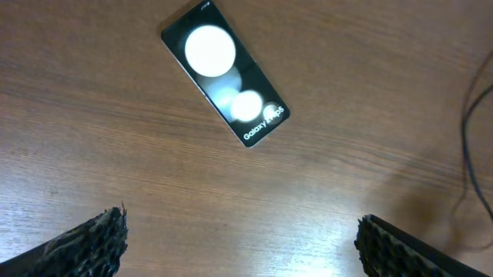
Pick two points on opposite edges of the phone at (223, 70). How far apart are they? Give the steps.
Physical span ≈ 16.2 cm
Edge pixels: (183, 15), (268, 132)
Apparent span = √((268 − 183)² + (132 − 15)²) = 145 px
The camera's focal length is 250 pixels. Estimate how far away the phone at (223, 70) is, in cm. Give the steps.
Distance from the camera = focal length × physical span ÷ apparent span = 250 × 16.2 ÷ 145 = 27.9 cm
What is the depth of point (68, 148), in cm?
27.3
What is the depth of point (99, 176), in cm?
28.3
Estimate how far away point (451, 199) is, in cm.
38.6
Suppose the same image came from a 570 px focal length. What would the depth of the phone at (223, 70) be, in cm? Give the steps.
Distance from the camera = focal length × physical span ÷ apparent span = 570 × 16.2 ÷ 145 = 63.7 cm
